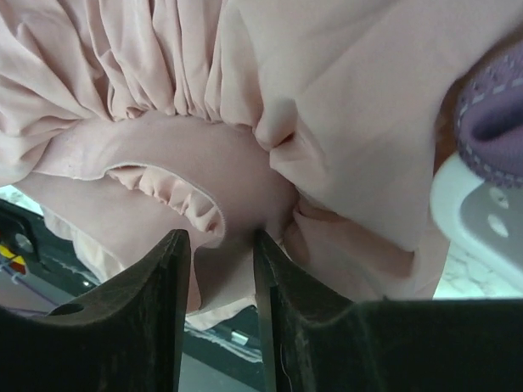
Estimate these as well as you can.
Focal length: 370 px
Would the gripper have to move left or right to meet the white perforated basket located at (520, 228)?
right

